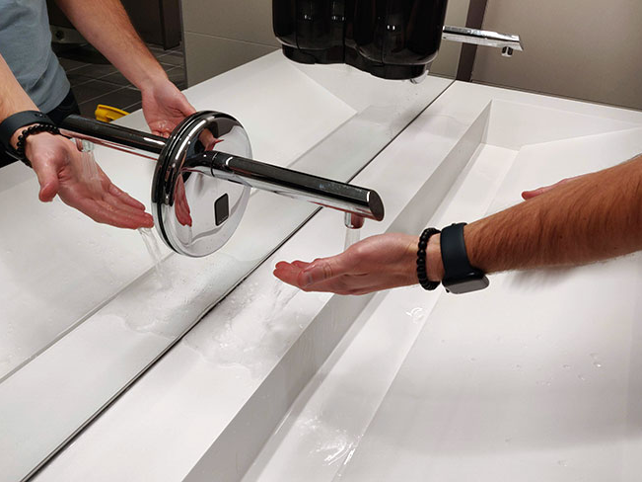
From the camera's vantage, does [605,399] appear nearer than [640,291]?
Yes

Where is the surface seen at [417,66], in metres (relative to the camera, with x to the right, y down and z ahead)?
(0.13, -0.24, 0.79)

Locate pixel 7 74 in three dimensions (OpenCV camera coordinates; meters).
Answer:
(-0.26, -0.14, 0.47)

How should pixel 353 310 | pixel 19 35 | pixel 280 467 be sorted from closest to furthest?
pixel 19 35, pixel 280 467, pixel 353 310

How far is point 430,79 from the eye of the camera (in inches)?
56.0

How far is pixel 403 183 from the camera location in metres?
1.05

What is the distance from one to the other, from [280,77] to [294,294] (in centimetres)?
31

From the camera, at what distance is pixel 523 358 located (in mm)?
805

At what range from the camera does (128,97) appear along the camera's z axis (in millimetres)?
584

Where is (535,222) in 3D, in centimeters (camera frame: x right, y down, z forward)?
(24, -2, 64)

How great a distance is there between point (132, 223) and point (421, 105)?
891mm

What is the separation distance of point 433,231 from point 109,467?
446mm

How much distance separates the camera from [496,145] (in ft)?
4.75

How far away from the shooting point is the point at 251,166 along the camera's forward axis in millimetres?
607

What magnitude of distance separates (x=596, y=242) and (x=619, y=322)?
0.97 feet

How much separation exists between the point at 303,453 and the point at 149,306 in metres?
0.25

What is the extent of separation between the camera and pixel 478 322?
0.88 metres

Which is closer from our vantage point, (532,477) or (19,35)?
(19,35)

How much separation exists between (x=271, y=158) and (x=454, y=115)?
2.21ft

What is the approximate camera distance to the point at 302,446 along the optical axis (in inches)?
27.4

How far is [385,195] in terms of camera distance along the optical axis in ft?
3.30

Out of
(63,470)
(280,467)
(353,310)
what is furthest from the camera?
(353,310)

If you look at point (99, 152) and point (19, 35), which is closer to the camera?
point (19, 35)
